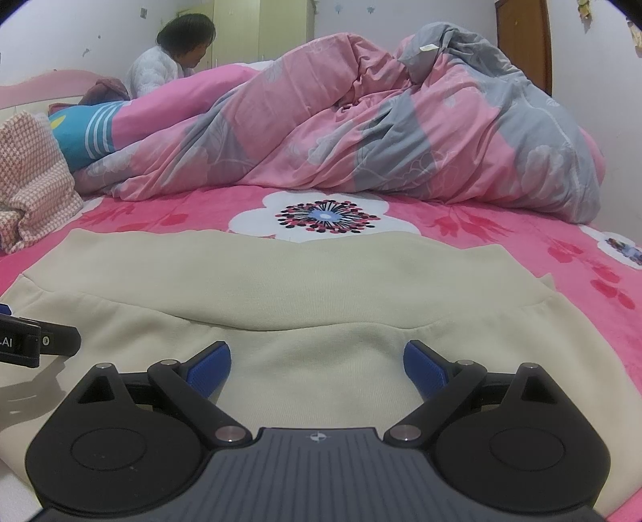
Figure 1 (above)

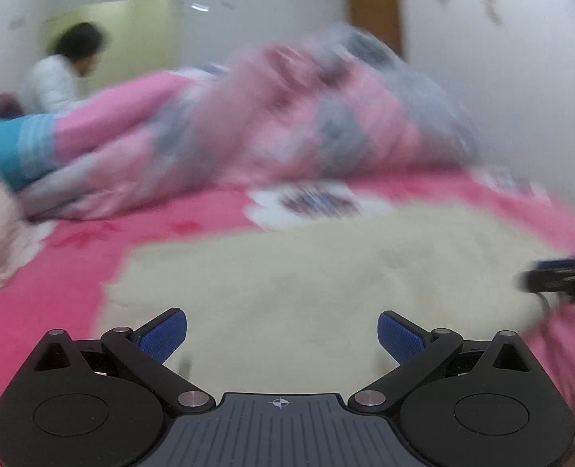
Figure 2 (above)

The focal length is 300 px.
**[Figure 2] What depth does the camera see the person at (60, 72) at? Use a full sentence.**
Along the camera's viewing axis, the person at (60, 72) is 0.704 meters out.

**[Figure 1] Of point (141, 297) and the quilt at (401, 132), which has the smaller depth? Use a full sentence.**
Of point (141, 297) and the quilt at (401, 132), the lower depth value goes to point (141, 297).

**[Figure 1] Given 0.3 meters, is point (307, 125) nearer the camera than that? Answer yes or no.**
No.

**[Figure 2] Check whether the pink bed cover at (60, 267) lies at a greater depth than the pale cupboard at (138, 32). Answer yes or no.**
No.

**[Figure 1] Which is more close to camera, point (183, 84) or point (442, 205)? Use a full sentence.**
Looking at point (183, 84) and point (442, 205), what sits nearer the lens is point (442, 205).

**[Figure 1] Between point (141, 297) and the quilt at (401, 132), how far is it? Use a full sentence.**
The vector from the quilt at (401, 132) to point (141, 297) has a length of 0.428 meters.

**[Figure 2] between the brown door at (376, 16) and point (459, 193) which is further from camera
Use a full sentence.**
Between the brown door at (376, 16) and point (459, 193), the object deeper in the scene is the brown door at (376, 16).

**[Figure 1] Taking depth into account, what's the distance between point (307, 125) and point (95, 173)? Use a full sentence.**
In the real scene, point (307, 125) and point (95, 173) are separated by 0.483 meters, point to point.

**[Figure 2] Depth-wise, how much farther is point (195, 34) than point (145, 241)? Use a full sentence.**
Along the viewing axis, point (195, 34) lies beyond point (145, 241) by 1.659 meters.

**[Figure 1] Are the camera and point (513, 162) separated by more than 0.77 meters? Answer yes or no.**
No.

